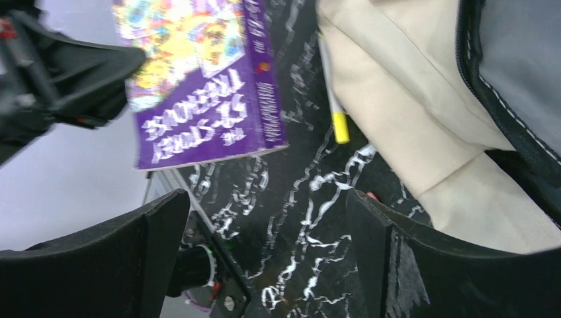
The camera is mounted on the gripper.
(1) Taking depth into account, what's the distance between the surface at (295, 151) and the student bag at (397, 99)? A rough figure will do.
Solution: Looks like 14 centimetres.
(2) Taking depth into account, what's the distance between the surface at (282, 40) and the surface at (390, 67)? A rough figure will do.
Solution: Looks like 18 centimetres.
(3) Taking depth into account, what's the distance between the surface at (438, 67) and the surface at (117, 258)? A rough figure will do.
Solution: Looks like 22 centimetres.
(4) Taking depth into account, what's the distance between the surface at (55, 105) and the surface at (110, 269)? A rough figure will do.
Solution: Looks like 22 centimetres.
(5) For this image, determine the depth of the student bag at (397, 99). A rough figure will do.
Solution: It's 24 centimetres away.
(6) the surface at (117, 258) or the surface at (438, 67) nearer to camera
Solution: Closer: the surface at (117, 258)
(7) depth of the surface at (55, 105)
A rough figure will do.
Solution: Depth: 23 centimetres.
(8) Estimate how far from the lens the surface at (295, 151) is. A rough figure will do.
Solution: Estimated at 35 centimetres.
